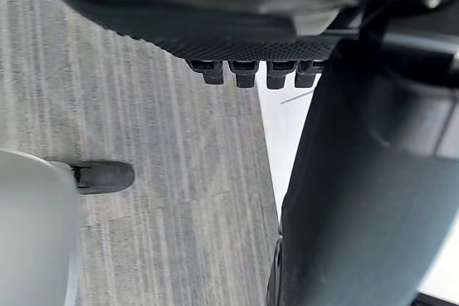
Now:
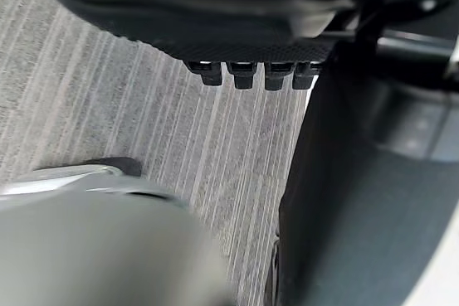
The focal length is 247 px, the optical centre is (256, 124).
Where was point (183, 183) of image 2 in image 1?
[166, 143]
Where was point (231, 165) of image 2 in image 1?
[204, 115]
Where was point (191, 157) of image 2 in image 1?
[165, 118]
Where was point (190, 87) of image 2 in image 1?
[138, 52]
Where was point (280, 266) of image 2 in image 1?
on the gripper
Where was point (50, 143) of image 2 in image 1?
[20, 143]
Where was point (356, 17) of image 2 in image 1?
on the gripper
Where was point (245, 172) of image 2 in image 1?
[218, 117]
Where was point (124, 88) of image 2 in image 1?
[72, 69]
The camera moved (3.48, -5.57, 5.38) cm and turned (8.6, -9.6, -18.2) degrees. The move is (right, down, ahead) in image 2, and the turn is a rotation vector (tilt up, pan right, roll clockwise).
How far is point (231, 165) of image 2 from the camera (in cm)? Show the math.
In image 1: (204, 115)
Lens distortion: small
Corrected for the turn = (204, 115) rotated by (-8.6, 9.6, 18.2) degrees = (245, 142)
Disparity in y = 142 − 165 = -23 px
Pixels from centre = 142 − 124 = 18 px
Depth = (focal length × move down − pixels from centre × move ahead) ÷ disparity = (247 × (-5.57) − 18 × 5.38) ÷ (-23) = (-1375.79 − 96.84) ÷ (-23) = -1472.63 ÷ (-23) = 64.0 cm
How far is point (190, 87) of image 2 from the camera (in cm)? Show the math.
In image 1: (138, 52)
Lens distortion: small
Corrected for the turn = (138, 52) rotated by (-8.6, 9.6, 18.2) degrees = (208, 69)
Disparity in x = 208 − 190 = 18 px
Pixels from centre = 208 − 256 = -48 px
Depth = (focal length × move right − pixels from centre × move ahead) ÷ disparity = (247 × 3.48 − (-48) × 5.38) ÷ 18 = (859.56 − (-258.24)) ÷ 18 = 1117.8 ÷ 18 = 62.1 cm
